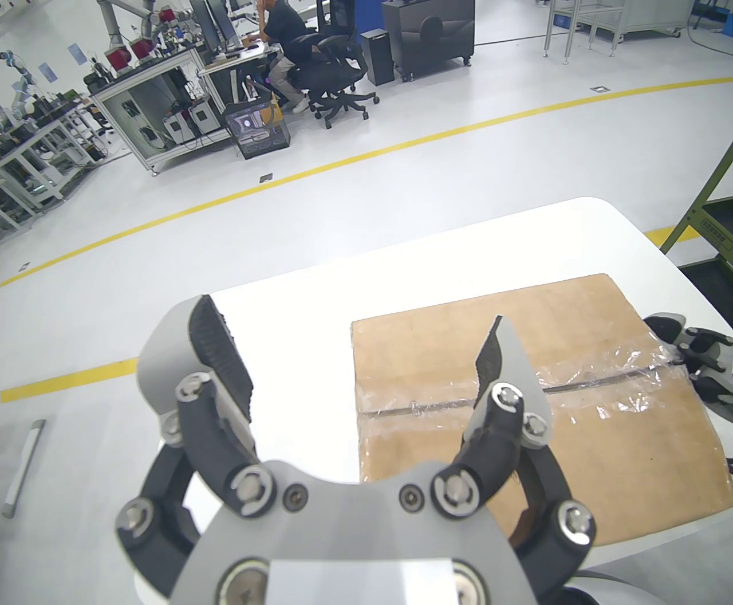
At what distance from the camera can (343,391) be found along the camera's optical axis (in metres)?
0.47

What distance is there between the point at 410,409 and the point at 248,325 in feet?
1.48

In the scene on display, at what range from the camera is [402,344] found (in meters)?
0.32

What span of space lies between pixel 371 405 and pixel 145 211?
121.99 inches

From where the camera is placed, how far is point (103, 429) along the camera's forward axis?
1.24 meters

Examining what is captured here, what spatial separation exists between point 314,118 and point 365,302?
9.784 ft

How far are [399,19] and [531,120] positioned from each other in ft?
5.66

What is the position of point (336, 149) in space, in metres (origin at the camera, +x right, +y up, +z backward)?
(-0.180, 1.321, -2.302)

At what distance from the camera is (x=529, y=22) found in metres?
3.42

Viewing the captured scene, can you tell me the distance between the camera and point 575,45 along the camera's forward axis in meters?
2.73

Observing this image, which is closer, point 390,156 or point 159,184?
point 390,156

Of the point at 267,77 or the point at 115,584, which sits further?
the point at 267,77

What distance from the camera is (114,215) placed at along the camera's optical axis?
101.27 inches

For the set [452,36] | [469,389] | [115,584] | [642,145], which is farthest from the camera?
[452,36]

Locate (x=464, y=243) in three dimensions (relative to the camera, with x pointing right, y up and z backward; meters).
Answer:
(0.235, 0.136, -0.597)

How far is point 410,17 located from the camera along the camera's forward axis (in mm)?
2462

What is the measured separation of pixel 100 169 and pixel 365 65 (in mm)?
3884

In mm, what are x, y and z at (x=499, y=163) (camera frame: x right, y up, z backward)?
(923, 920, -1739)

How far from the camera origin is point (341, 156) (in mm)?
2226

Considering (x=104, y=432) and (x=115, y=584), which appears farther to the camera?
(x=104, y=432)

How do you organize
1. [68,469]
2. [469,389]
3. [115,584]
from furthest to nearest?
1. [68,469]
2. [115,584]
3. [469,389]

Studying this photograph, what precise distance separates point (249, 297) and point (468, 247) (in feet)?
1.68

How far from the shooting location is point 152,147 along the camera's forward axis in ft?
8.94
